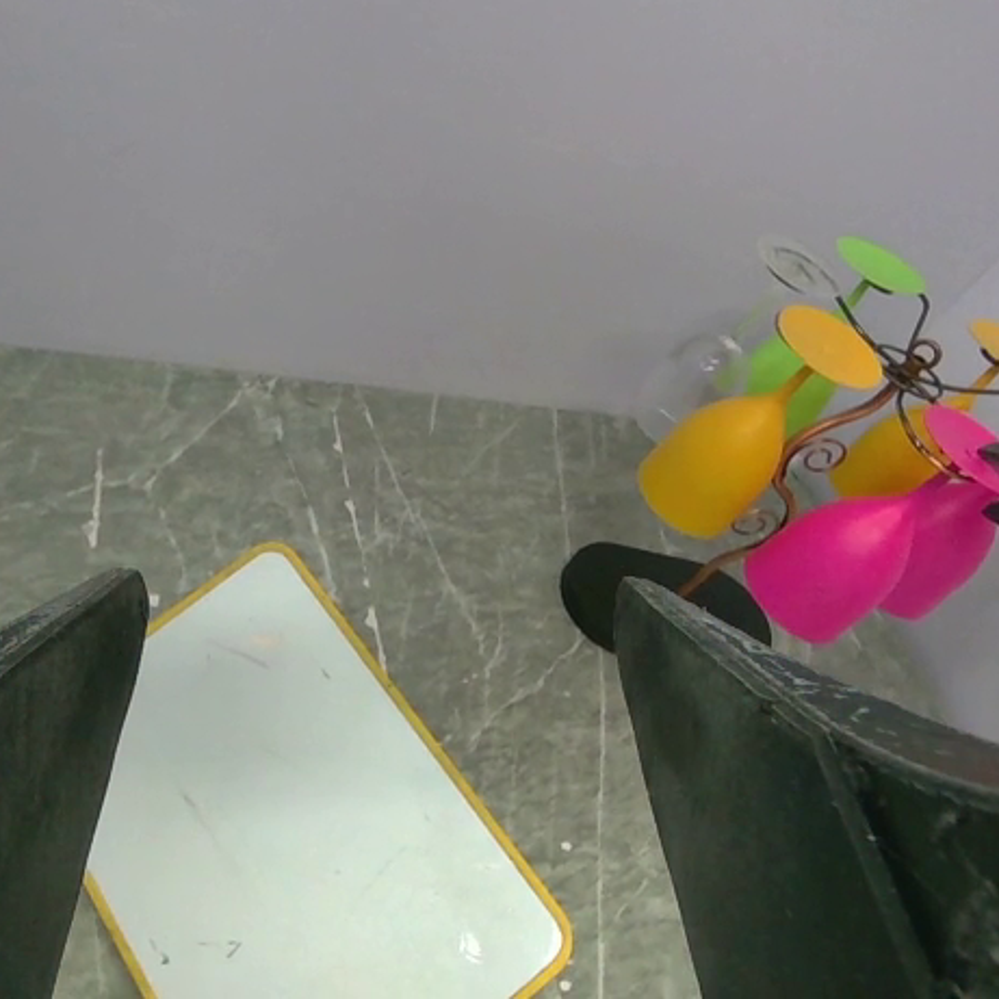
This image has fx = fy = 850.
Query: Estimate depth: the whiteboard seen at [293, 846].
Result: about 48.1 centimetres
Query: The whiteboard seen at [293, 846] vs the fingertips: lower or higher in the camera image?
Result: lower
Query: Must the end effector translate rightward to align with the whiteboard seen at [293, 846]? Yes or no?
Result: no
